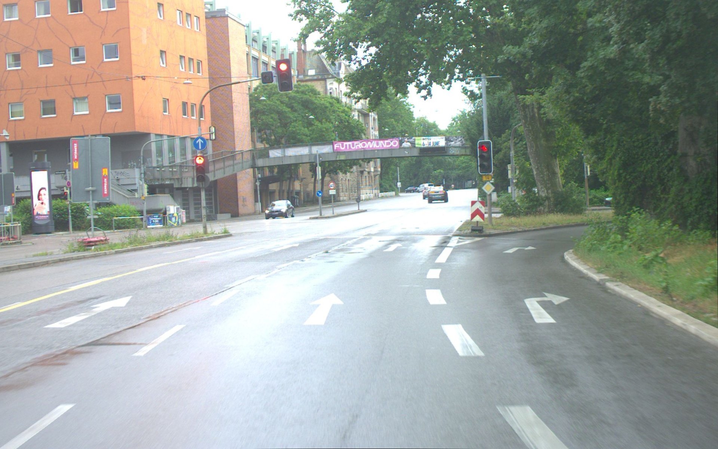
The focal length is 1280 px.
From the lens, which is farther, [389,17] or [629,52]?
[389,17]

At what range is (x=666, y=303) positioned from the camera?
55.5 feet

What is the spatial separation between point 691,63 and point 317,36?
3837 cm

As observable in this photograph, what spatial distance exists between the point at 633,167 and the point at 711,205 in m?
5.26

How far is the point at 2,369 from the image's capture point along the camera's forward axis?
11754 mm

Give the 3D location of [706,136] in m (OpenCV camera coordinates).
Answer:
(8.50, -2.00, 31.09)

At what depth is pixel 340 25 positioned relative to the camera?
194 feet

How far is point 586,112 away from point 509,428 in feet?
77.2

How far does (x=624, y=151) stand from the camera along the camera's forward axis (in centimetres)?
3601

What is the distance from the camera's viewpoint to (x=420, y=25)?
6025cm

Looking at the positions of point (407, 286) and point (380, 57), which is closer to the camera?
point (407, 286)

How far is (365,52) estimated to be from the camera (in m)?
58.6

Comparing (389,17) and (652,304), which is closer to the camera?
(652,304)

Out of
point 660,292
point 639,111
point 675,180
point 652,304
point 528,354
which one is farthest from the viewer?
point 675,180

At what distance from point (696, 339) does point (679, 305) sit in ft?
10.7

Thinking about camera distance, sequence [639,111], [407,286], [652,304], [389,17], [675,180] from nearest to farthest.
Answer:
[652,304], [407,286], [639,111], [675,180], [389,17]

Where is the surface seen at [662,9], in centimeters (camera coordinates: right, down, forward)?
(564, -385, 2359)

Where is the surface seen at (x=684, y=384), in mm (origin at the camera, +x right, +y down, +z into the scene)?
(2660, 1322, 10383)

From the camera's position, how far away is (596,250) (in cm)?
2868

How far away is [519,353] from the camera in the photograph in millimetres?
12509

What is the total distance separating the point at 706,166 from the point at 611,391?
72.6 ft

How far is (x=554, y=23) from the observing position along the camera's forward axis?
29605 millimetres

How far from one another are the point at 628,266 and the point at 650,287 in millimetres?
3390
